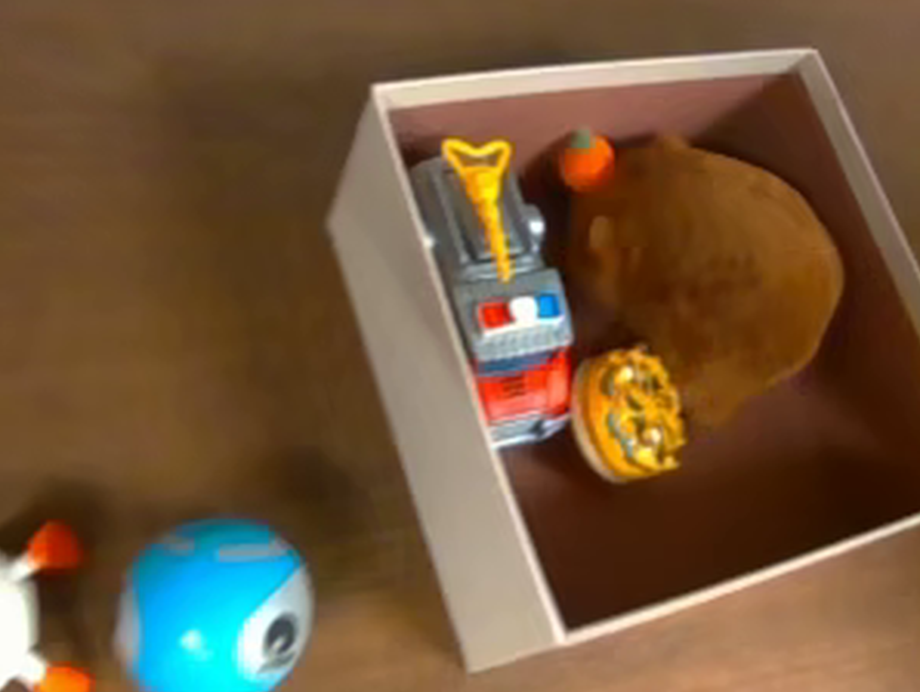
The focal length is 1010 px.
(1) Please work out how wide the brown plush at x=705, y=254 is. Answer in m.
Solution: I'd estimate 0.111 metres.
